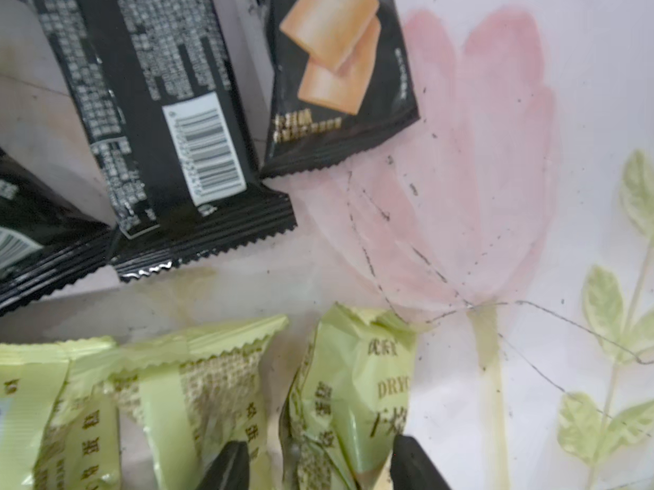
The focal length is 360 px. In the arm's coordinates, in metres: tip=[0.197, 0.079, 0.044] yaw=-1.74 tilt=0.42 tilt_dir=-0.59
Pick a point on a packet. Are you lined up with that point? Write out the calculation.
Packet: at (345, 411)
Where the gripper would land: (315, 447)
Gap right in the image ≈ 0.007 m
Gap up in the image ≈ 0.011 m
Image right, in the arm's axes = (cos(yaw), sin(yaw)) = (cos(-1.74), sin(-1.74)) = (-0.168, -0.986)
Image up, in the arm's axes = (-sin(yaw), cos(yaw)) = (0.986, -0.168)
Move = gap right × image right + gap up × image up = 0.007 × (-0.168, -0.986) + 0.011 × (0.986, -0.168) = (0.010, -0.009) m
Goal = tip + move = (0.197, 0.079) + (0.010, -0.009) = (0.207, 0.070) m
Length of the move = √(0.010² + (-0.009)²) = 0.013 m
Lined up (within 0.02 m)? 0.013 < 0.02, so yes
